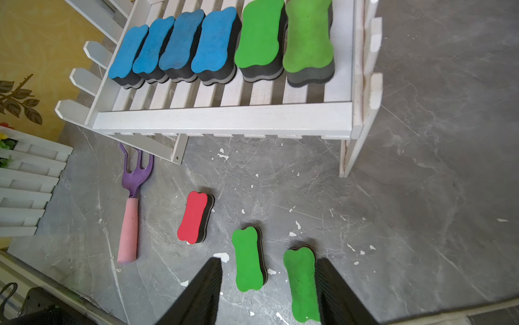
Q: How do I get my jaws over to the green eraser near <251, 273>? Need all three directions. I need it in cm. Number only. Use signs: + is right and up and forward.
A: -1.8, -13.6, 9.0
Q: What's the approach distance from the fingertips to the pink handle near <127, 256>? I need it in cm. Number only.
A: 14.1
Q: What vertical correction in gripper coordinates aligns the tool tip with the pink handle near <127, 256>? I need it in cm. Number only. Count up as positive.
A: -17.4
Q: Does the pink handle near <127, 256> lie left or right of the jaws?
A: left
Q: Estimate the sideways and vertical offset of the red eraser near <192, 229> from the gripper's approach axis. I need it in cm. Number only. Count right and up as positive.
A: -11.2, -11.9
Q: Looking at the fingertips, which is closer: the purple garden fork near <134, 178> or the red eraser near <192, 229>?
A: red eraser
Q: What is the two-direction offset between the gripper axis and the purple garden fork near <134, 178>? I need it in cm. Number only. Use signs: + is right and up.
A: -26.0, -9.7
